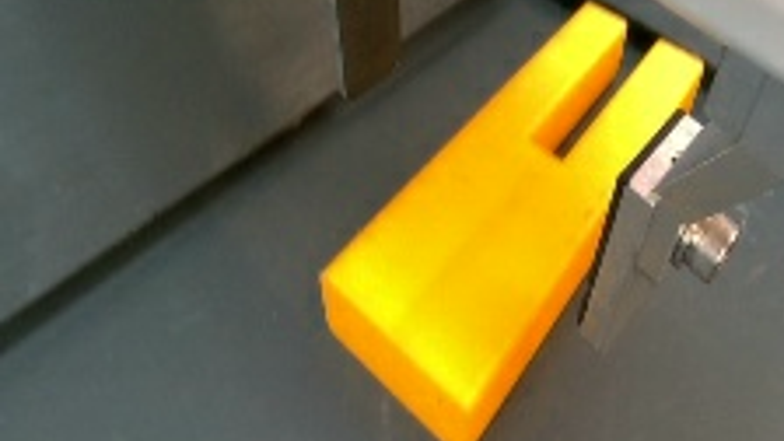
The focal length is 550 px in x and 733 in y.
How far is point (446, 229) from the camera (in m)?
0.16
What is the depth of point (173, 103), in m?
0.18
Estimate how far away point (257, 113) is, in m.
0.20
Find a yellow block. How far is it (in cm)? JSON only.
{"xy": [449, 295], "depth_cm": 14.9}
